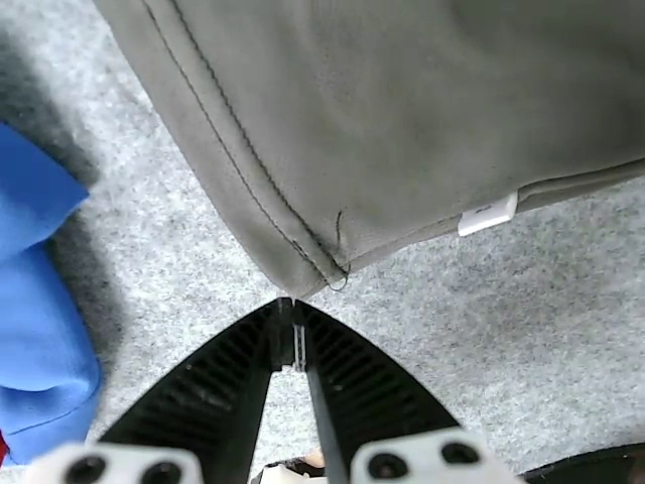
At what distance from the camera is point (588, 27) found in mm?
124

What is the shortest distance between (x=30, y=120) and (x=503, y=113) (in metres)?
0.139

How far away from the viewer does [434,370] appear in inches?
7.67

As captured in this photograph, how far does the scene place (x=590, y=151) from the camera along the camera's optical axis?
137 mm

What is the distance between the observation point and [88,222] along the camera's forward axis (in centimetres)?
15.6

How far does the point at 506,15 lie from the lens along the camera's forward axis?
122 mm

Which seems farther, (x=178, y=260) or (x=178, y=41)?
(x=178, y=260)

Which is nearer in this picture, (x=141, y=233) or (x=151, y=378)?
(x=141, y=233)

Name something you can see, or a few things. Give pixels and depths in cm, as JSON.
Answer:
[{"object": "small white tag", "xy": [486, 214], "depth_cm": 14.0}]

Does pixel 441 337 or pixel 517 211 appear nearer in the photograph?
pixel 517 211

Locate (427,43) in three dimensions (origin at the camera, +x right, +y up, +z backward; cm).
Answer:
(3.2, 5.2, -12.5)

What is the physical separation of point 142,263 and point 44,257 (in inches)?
1.21

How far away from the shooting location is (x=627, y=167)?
0.456 feet

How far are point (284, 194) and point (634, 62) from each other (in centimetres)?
10.6

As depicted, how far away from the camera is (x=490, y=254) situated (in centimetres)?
16.5

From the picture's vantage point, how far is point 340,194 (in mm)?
143

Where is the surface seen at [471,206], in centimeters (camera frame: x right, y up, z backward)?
(4.9, 0.9, -14.0)

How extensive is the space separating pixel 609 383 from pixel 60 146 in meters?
0.233
